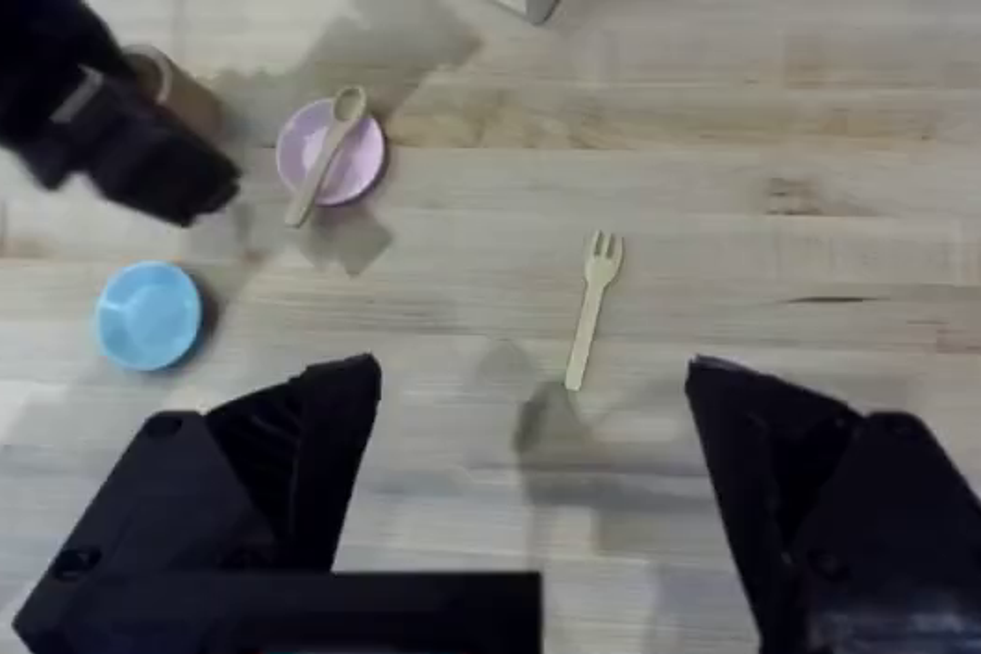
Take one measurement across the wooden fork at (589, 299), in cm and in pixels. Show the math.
True size ~ 10.9 cm
Edges: (563, 383), (611, 233)
Size in pixels = sqrt((611 - 563)**2 + (383 - 233)**2) = 157 px
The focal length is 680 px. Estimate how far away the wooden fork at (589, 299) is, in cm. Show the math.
Distance = focal length * true size / size in pixels = 680 * 10.9 / 157 = 47.2 cm
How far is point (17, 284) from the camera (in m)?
0.504
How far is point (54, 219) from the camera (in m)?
0.508
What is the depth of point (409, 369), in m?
0.471
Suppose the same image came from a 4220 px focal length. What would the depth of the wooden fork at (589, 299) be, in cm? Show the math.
Distance = focal length * true size / size in pixels = 4220 * 10.9 / 157 = 293.0 cm
